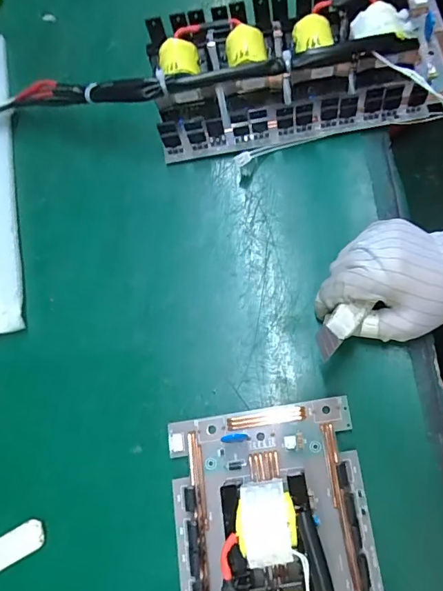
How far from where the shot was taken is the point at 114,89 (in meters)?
0.391

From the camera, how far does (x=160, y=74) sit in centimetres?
38.1

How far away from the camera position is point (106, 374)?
0.367 meters

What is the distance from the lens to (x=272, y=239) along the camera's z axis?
1.260ft

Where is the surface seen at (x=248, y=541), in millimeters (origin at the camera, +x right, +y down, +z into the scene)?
(19, 154, 269)

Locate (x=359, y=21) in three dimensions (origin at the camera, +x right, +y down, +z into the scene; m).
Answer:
(0.126, -0.244, 0.388)

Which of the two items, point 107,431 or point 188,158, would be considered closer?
point 107,431

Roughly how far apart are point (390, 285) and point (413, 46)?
237mm

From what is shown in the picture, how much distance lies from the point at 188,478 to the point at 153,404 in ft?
0.209

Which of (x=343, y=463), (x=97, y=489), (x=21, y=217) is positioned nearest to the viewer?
(x=343, y=463)

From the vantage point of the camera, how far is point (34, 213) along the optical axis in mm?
427

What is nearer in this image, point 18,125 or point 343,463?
point 343,463

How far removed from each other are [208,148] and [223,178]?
0.031 m

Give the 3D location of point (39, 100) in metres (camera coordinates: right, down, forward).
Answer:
(-0.158, -0.174, 0.431)

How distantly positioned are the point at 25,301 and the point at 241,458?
222 mm

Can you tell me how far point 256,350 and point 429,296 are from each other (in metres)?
0.140

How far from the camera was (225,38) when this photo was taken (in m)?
0.416

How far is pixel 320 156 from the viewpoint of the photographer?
402mm

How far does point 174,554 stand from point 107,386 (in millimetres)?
135

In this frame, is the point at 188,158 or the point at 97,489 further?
the point at 188,158

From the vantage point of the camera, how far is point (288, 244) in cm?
38.1

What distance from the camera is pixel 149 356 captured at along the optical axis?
366 millimetres

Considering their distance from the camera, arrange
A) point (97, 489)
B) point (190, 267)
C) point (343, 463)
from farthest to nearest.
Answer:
point (190, 267) > point (97, 489) > point (343, 463)
